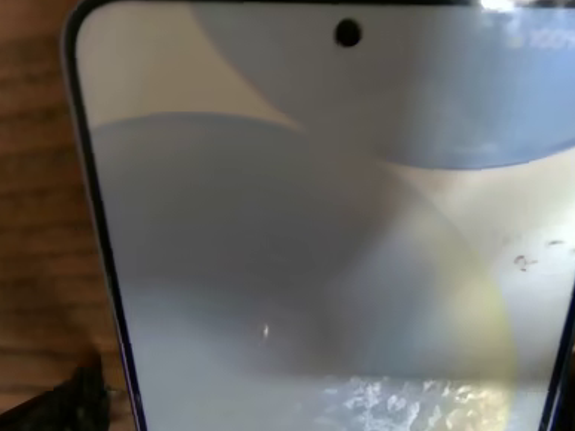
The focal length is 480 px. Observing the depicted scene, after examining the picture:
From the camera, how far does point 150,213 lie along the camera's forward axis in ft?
0.26

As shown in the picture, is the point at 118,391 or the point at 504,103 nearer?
the point at 504,103

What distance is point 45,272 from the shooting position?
0.295ft

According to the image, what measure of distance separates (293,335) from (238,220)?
23mm

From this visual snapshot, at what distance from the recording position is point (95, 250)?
8.7 centimetres

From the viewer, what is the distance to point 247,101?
0.229 ft

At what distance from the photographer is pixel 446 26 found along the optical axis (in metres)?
0.06

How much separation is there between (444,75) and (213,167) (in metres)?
0.04

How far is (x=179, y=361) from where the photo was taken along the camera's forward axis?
8.9 centimetres

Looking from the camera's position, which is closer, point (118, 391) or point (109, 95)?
point (109, 95)

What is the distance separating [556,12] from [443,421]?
72 millimetres

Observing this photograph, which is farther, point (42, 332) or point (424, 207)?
point (42, 332)

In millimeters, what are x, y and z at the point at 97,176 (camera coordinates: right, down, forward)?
(-29, -6, 78)

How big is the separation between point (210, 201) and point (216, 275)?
0.043 feet

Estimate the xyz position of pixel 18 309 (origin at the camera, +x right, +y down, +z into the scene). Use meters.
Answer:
(-0.049, 0.017, 0.094)

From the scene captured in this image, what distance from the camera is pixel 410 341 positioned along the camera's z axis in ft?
0.27

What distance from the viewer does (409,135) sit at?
0.225ft

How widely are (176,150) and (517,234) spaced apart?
0.05 metres

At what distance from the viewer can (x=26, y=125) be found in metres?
0.08

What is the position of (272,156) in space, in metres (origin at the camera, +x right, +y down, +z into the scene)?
(-0.002, -0.009, 0.072)
